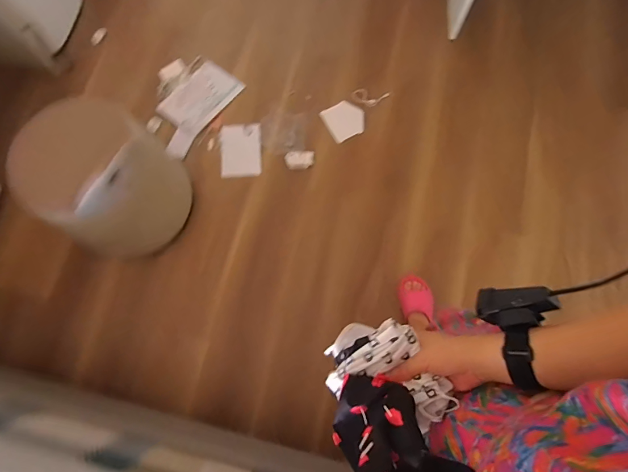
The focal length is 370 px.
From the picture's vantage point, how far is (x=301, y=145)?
1455 millimetres

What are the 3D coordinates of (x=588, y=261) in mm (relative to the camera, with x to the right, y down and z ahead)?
(1018, 94, 1383)

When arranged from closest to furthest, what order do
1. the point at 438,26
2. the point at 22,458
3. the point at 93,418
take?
the point at 22,458 → the point at 93,418 → the point at 438,26

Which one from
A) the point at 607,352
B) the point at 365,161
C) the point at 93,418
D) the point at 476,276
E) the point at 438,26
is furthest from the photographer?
the point at 438,26

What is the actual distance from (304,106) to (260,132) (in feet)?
0.691

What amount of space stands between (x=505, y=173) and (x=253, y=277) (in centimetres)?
102.5

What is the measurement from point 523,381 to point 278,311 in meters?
1.058

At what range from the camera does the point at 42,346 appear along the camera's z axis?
1.309 metres

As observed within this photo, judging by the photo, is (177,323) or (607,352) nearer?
(607,352)

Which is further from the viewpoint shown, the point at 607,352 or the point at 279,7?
the point at 279,7

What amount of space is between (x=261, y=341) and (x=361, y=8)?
1562mm

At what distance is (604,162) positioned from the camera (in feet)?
5.015

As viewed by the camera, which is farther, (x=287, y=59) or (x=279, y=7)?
(x=279, y=7)

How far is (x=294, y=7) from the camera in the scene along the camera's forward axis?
171.8cm

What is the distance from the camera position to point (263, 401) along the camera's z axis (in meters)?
1.262

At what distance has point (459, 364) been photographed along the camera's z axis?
408mm

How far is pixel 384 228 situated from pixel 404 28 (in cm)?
98.5

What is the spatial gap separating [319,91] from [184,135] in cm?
57.7

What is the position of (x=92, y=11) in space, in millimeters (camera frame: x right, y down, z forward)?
(-1016, -1029, 1710)

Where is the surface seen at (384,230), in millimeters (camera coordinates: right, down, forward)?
(268, -21, 1427)

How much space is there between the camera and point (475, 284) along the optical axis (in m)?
1.314

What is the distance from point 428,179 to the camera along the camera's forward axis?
4.730ft

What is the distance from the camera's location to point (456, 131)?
1482 mm
